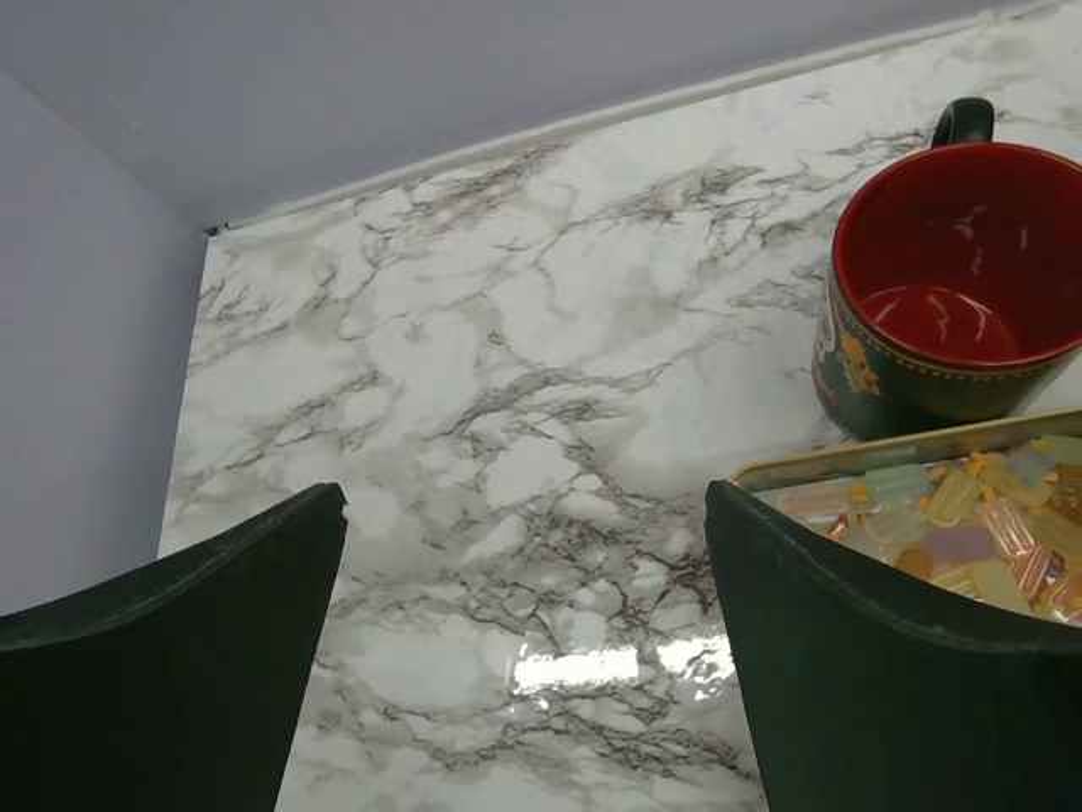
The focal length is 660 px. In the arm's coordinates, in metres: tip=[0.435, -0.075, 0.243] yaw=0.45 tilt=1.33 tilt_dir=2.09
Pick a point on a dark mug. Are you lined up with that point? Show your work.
Dark mug: at (952, 312)
Where the gripper would land if lowered vertically: (645, 628)
Error right in the picture ≈ 0.168 m
Error up in the picture ≈ 0.138 m
Picture right, in the arm's axes = (cos(yaw), sin(yaw)) = (cos(0.45), sin(0.45)) = (0.900, 0.435)
Picture up, in the arm's axes = (-sin(yaw), cos(yaw)) = (-0.435, 0.900)
Move = error right × picture right + error up × picture up = 0.168 × (0.900, 0.435) + 0.138 × (-0.435, 0.900) = (0.091, 0.197) m
Target = tip + move = (0.435, -0.075) + (0.091, 0.197) = (0.526, 0.122) m
Length of the move = √(0.091² + 0.197²) = 0.217 m
Lined up (within 0.02 m)? 0.217 ≥ 0.02, so no
